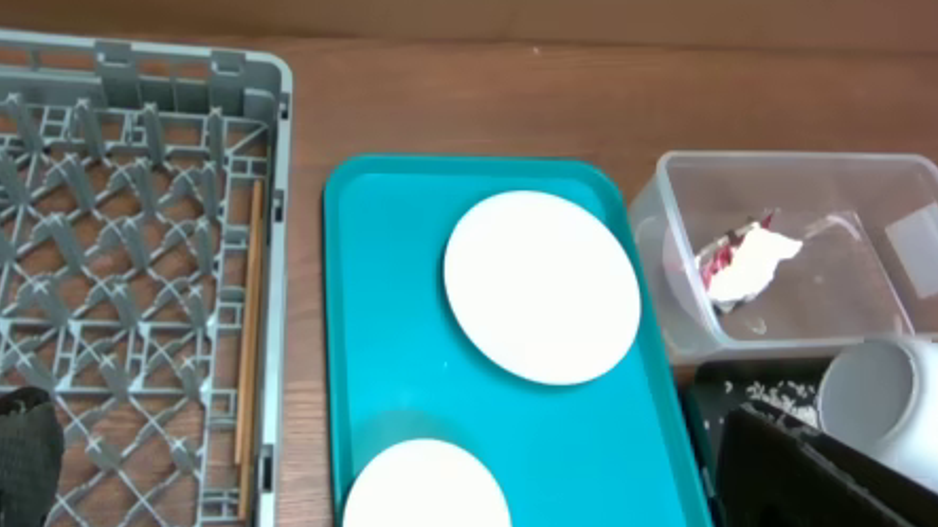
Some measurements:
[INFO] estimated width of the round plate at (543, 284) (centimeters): 18.6
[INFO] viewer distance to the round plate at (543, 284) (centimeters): 63.7
